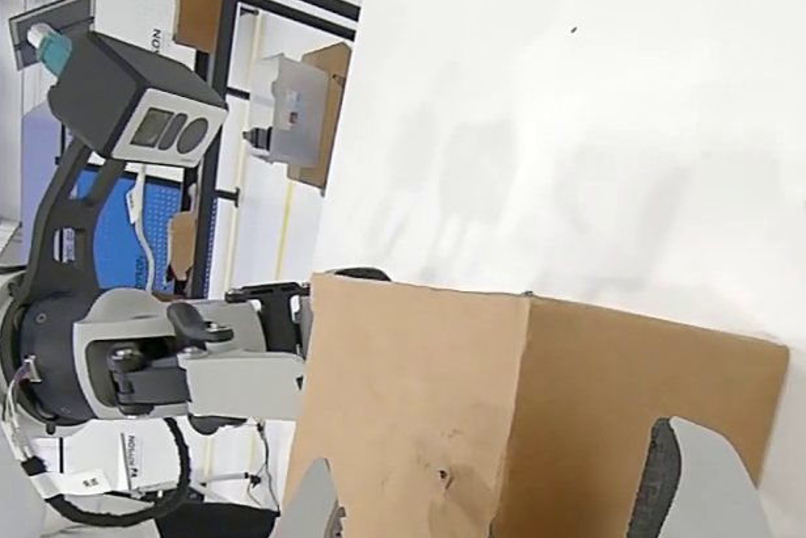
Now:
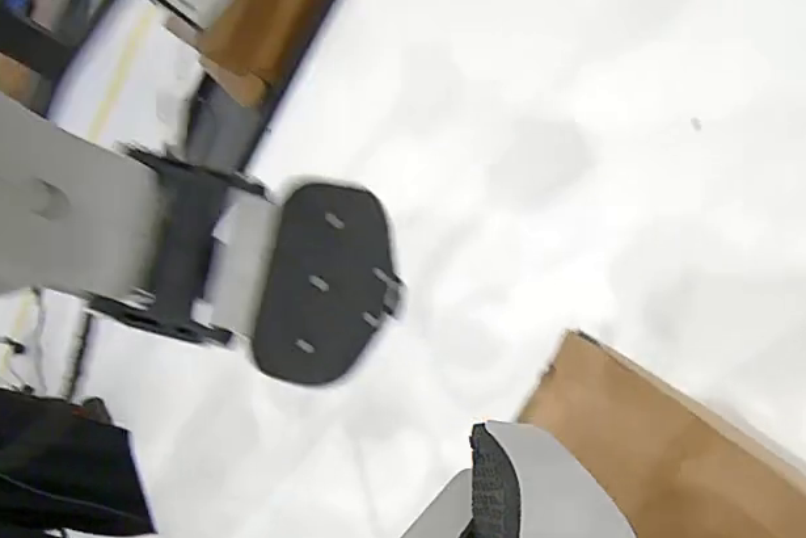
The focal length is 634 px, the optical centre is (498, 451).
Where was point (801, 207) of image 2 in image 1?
[669, 72]
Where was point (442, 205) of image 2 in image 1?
[427, 222]
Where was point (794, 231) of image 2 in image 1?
[668, 97]
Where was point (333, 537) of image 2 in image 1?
out of view
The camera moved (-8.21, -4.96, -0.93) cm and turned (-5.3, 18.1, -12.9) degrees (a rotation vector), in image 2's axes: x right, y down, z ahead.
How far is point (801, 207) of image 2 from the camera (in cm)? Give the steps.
Same point in image 1: (669, 72)
Lens distortion: too large to triangulate
Depth ≈ 20.9 cm
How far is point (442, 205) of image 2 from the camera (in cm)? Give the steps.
Same point in image 1: (427, 222)
Lens distortion: small
Corrected for the turn = (427, 222) rotated by (5.3, -18.1, 12.9) degrees = (273, 96)
Shift in x = 273 − 442 = -169 px
Pixels from centre = 273 − 498 = -225 px
Depth = (focal length × move right − pixels from centre × move ahead) / shift = (634 × (-8.21) − (-225) × (-0.93)) / (-169) = (-5205.14 − 209.25) / (-169) = -5414.39 / (-169) = 32.0 cm
